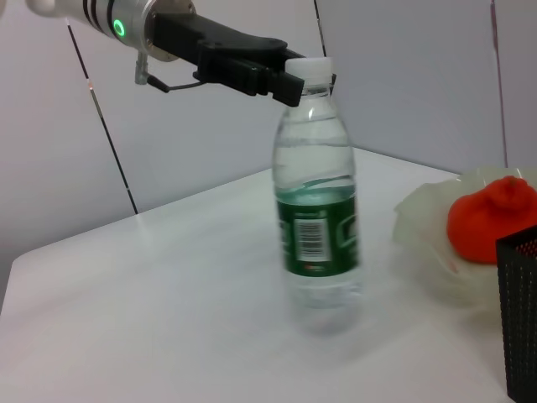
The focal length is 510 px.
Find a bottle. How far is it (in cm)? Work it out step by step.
Pixel: (314, 159)
Opposite edges: (308, 59), (321, 331)
Apparent span = sqrt((321 - 308)^2 + (331 - 59)^2) = 272 px
Physical span ≈ 22.4 cm
Distance from the camera = focal length * physical span / apparent span = 510 * 22.4 / 272 = 42.0 cm
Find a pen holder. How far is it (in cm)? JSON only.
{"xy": [515, 249], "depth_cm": 27.4}
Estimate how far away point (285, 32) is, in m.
0.875
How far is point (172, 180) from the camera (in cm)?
85.8
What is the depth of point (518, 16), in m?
0.518
